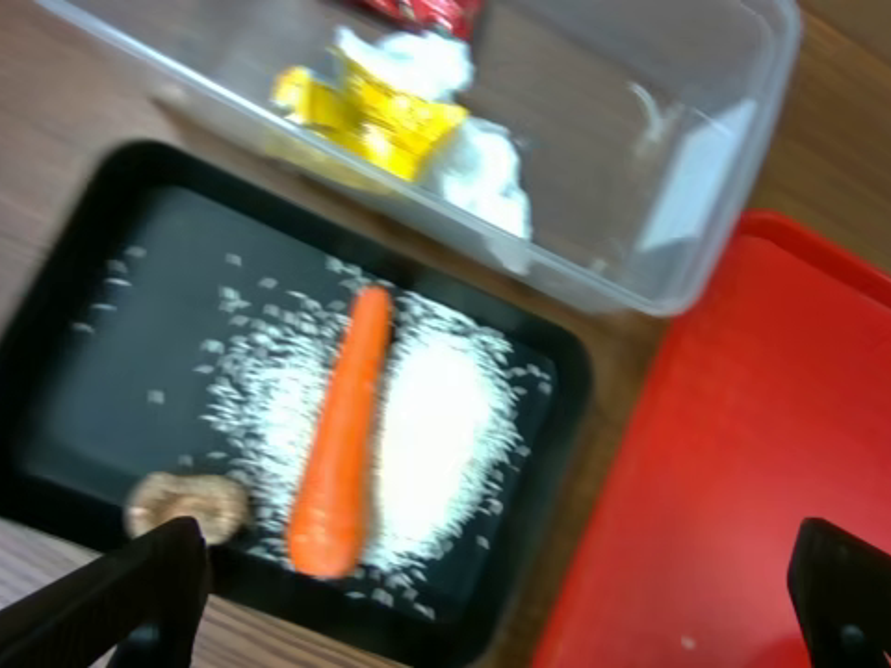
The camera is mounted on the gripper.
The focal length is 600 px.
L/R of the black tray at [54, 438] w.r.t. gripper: Left
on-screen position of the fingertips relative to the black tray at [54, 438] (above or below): Below
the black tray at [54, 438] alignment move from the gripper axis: Left: 23 centimetres and down: 11 centimetres
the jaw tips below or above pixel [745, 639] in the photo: Above
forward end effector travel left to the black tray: 18 centimetres
